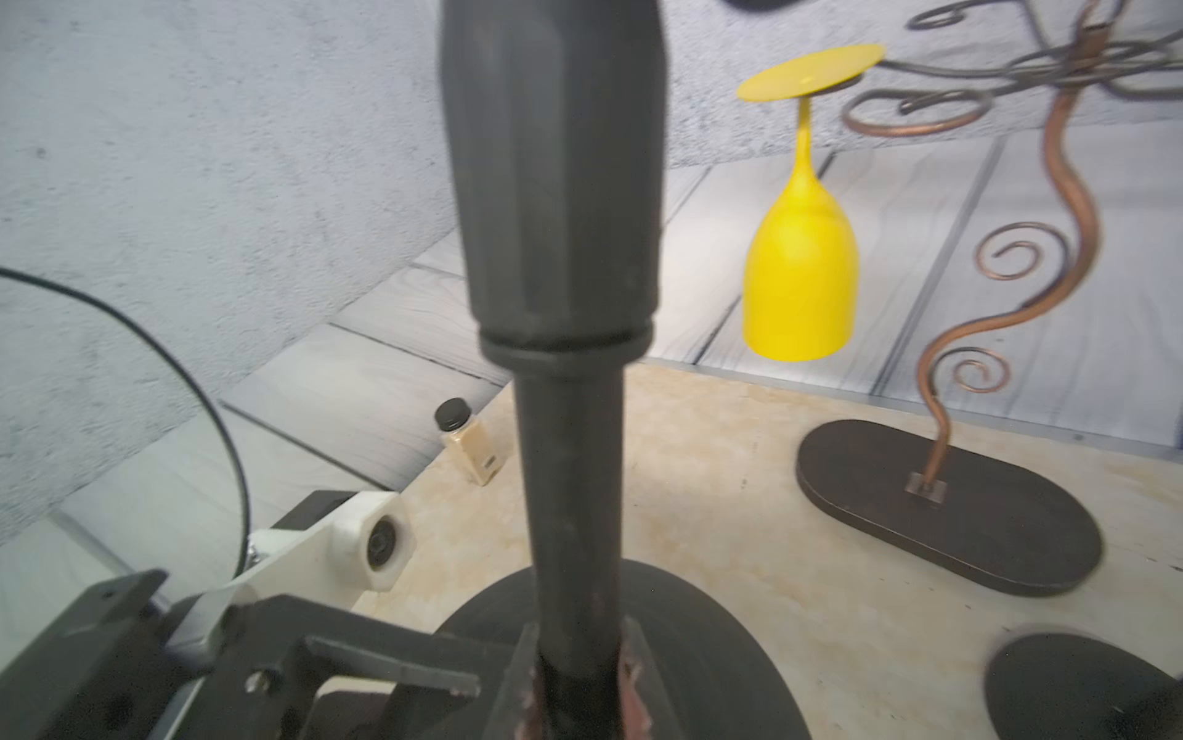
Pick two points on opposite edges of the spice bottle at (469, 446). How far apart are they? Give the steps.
Physical span ≈ 10.9 cm
Edge pixels: (443, 402), (490, 479)
Span in the image = √((490 − 443)² + (479 − 402)²) = 90 px
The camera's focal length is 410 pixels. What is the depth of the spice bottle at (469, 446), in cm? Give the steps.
Depth = focal length × physical span ÷ span in the image = 410 × 10.9 ÷ 90 = 49.7 cm
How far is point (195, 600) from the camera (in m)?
0.107
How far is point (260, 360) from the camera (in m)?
0.424
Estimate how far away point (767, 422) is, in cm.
50.4
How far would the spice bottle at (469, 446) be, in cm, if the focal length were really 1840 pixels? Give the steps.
Depth = focal length × physical span ÷ span in the image = 1840 × 10.9 ÷ 90 = 222.8 cm
